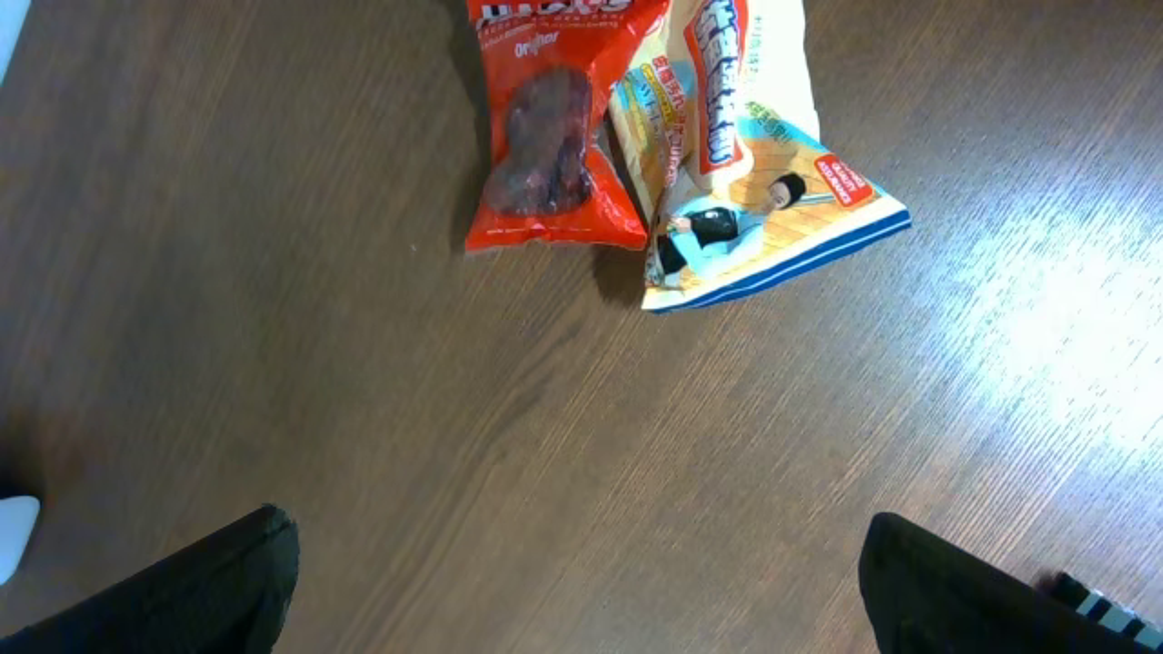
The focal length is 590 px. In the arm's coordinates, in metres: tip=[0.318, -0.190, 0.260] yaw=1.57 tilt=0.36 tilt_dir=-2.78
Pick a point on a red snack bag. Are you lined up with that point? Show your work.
Red snack bag: pixel (558, 46)
Going straight down, the gripper lands at: (636, 342)
Gap right in the picture ≈ -0.038 m
Gap up in the picture ≈ 0.153 m
Picture right, in the arm's axes = (cos(yaw), sin(yaw)) = (cos(1.57), sin(1.57)) = (0.001, 1.000)
Picture up, in the arm's axes = (-sin(yaw), cos(yaw)) = (-1.000, 0.001)
Move = gap right × picture right + gap up × picture up = -0.038 × (0.001, 1.000) + 0.153 × (-1.000, 0.001) = (-0.153, -0.038) m
Goal = tip + move = (0.318, -0.190) + (-0.153, -0.038) = (0.165, -0.228) m
Distance to move = √((-0.153)² + (-0.038)²) = 0.158 m
Lined up (within 0.02 m)? 0.158 ≥ 0.02, so no
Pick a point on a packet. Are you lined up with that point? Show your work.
Packet: pixel (760, 208)
Going straight down, the gripper lands at: (636, 342)
Gap right in the picture ≈ 0.062 m
Gap up in the picture ≈ 0.075 m
Picture right, in the arm's axes = (cos(yaw), sin(yaw)) = (cos(1.57), sin(1.57)) = (0.001, 1.000)
Picture up, in the arm's axes = (-sin(yaw), cos(yaw)) = (-1.000, 0.001)
Move = gap right × picture right + gap up × picture up = 0.062 × (0.001, 1.000) + 0.075 × (-1.000, 0.001) = (-0.075, 0.062) m
Goal = tip + move = (0.318, -0.190) + (-0.075, 0.062) = (0.243, -0.128) m
Distance to move = √((-0.075)² + 0.062²) = 0.097 m
Lined up (within 0.02 m)? 0.097 ≥ 0.02, so no
